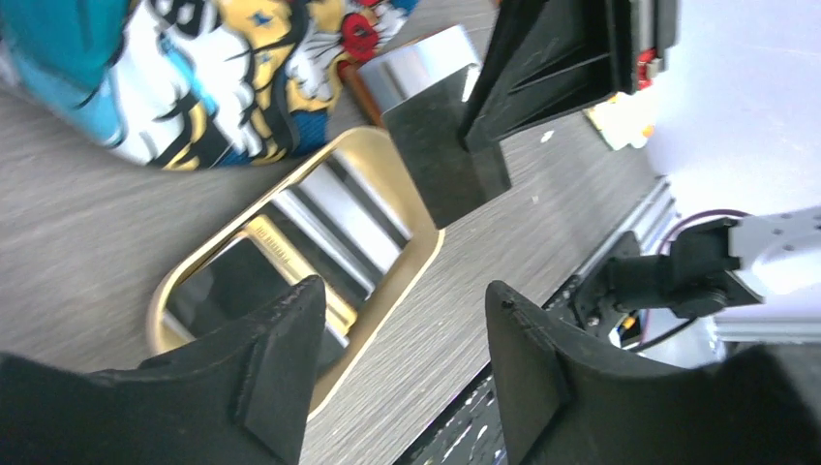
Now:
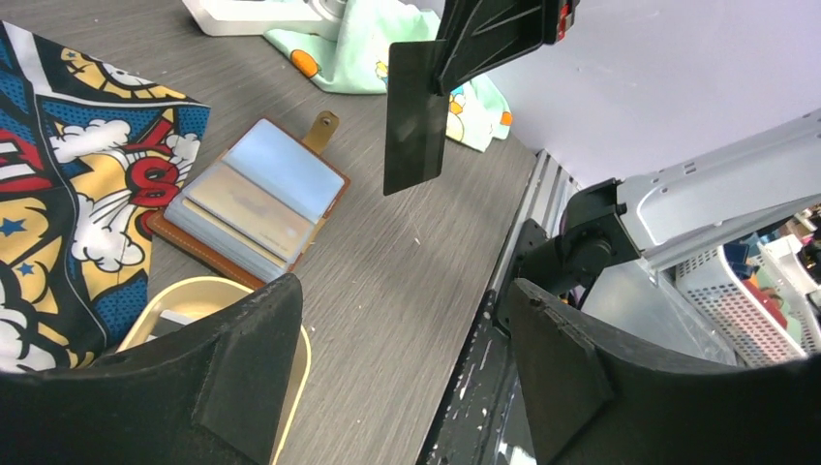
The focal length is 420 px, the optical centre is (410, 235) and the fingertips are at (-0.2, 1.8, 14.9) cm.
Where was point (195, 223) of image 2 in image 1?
[378, 88]
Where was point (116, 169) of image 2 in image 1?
[337, 11]
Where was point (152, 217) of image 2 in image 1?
[347, 68]
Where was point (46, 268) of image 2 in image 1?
[276, 66]
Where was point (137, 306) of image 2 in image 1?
[318, 134]
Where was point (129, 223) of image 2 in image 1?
[330, 63]
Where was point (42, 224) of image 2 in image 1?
[281, 29]
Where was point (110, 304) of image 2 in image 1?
[301, 124]
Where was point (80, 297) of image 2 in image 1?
[283, 106]
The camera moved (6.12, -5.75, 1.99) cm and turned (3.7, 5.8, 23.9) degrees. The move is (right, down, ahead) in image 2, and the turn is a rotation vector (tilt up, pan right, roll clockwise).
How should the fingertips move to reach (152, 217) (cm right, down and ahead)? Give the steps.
Same point in image 1: (347, 68)
Lens distortion: small
With the camera's turn undone = (347, 68) rotated by (-3.7, -5.8, -23.9) degrees = (248, 142)
Disparity in x = 248 − 152 = 96 px
Pixels from centre = 248 − 410 = -162 px
Depth = (focal length × move right − pixels from centre × move ahead) / disparity = (420 × 6.12 − (-162) × 1.99) / 96 = (2570.4 − (-322.38)) / 96 = 2892.78 / 96 = 30.1 cm
Right of the camera ≈ -18.7 cm
Down from the camera ≈ -1.3 cm
From the fingertips = (right, down, depth) − fingertips = (-18.7, -1.3, 30.1) − (-0.2, 1.8, 14.9) = (-18.5, -3.1, 15.2) cm
If I closed now, would that point be between the fingertips? no
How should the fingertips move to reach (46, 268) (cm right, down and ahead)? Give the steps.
Same point in image 1: (276, 66)
Lens distortion: small
With the camera's turn undone = (276, 66) rotated by (-3.7, -5.8, -23.9) degrees = (178, 168)
Disparity in x = 178 − 46 = 132 px
Pixels from centre = 178 − 410 = -232 px
Depth = (focal length × move right − pixels from centre × move ahead) / disparity = (420 × 6.12 − (-232) × 1.99) / 132 = (2570.4 − (-461.68)) / 132 = 3032.08 / 132 = 23.0 cm
Right of the camera ≈ -20.2 cm
Down from the camera ≈ 1.9 cm
From the fingertips = (right, down, depth) − fingertips = (-20.2, 1.9, 23.0) − (-0.2, 1.8, 14.9) = (-20.0, 0.1, 8.1) cm
If I closed now, would that point be between the fingertips? no
